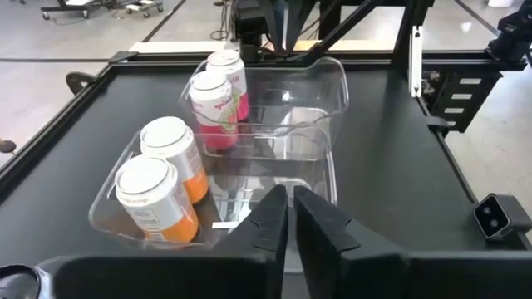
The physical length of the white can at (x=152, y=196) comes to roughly 113 mm.
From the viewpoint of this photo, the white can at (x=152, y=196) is 278 mm away.
